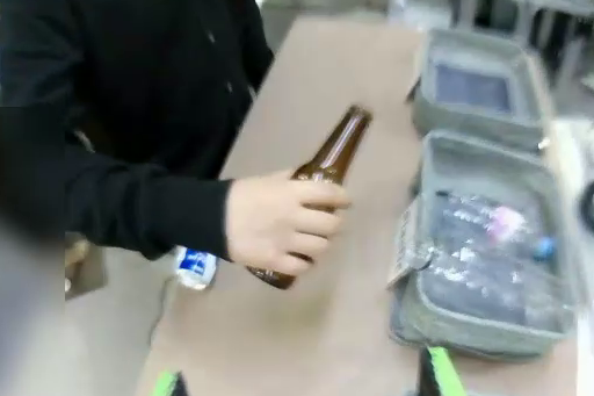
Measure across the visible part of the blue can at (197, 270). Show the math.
True size ≈ 5.6 cm
Opposite edges: (176, 265), (215, 275)
Apparent size = √((215 - 176)² + (275 - 265)²) = 40 px
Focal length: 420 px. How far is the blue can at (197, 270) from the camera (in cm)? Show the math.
Depth = focal length × true size / apparent size = 420 × 5.6 / 40 = 58.8 cm
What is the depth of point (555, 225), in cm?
51.3
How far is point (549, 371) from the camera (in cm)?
47.7
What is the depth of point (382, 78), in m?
0.788
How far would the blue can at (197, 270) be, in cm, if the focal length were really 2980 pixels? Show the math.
Depth = focal length × true size / apparent size = 2980 × 5.6 / 40 = 417.2 cm
